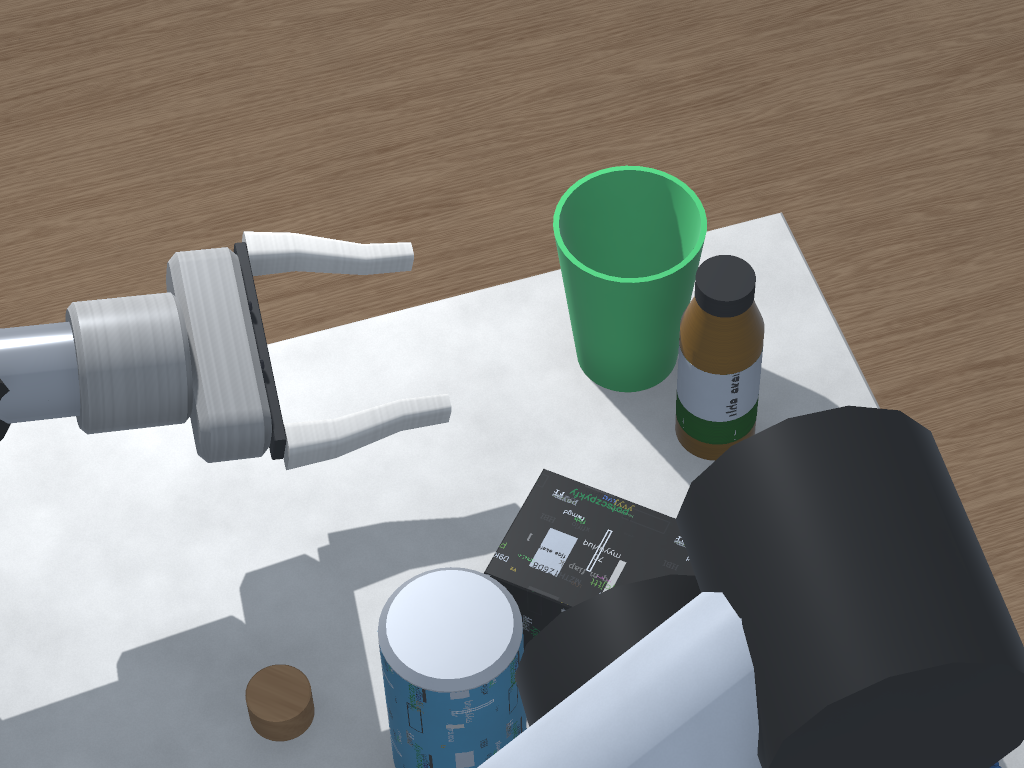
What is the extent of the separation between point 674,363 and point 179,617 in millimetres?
302

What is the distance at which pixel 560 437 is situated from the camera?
1357 mm

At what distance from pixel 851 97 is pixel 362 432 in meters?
1.482

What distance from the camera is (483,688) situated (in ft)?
3.720

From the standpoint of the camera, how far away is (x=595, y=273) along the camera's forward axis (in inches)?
50.54

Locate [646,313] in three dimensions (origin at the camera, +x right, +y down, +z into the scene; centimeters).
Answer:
(7.0, -3.6, 130.6)

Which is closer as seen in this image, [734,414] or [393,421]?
[393,421]

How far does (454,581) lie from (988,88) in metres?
1.585

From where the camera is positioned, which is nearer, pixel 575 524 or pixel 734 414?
pixel 575 524

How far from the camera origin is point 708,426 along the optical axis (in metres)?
1.321

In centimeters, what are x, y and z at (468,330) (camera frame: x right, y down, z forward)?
(-2.4, -3.0, 140.2)

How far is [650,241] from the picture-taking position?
1.359m

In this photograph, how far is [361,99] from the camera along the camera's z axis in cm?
261.5

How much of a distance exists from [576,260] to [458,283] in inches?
46.38

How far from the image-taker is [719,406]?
4.285ft

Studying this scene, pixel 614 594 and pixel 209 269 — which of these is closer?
pixel 614 594

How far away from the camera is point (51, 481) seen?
53.03 inches
